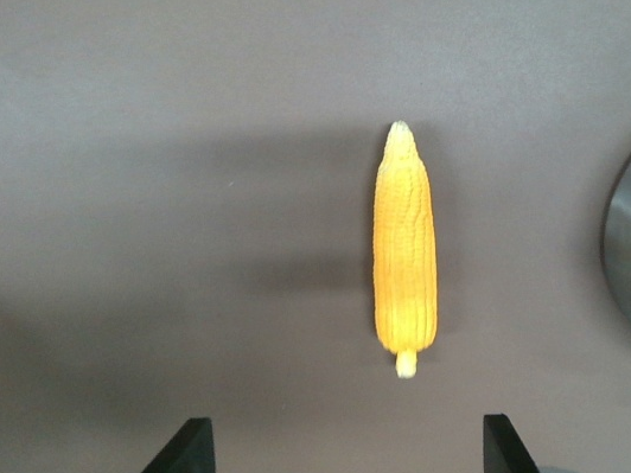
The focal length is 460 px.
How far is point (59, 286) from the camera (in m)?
0.41
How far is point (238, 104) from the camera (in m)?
0.36
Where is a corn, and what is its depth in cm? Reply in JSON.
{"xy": [406, 255], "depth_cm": 34.3}
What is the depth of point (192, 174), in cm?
37.5
